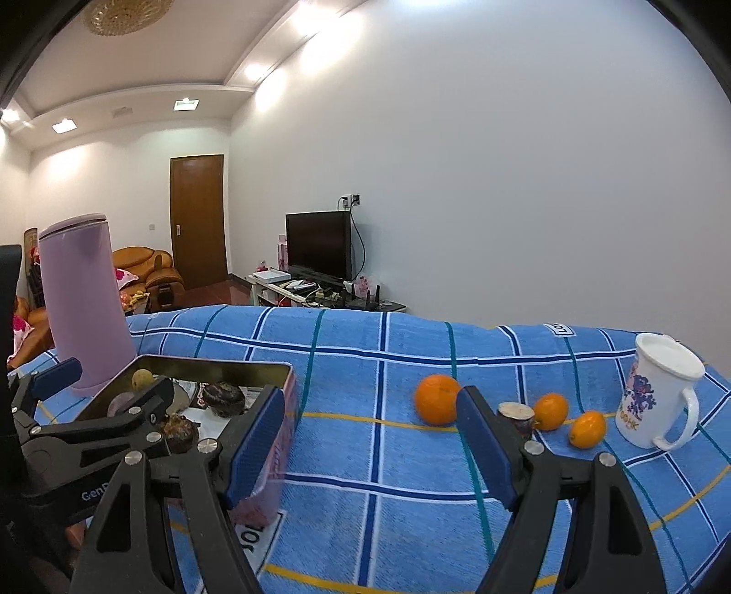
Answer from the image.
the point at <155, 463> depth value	6.3 centimetres
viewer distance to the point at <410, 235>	150.2 centimetres
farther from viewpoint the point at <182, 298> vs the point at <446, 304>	the point at <182, 298>
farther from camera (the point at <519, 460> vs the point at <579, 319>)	the point at <579, 319>
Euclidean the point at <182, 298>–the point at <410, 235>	265.6 centimetres
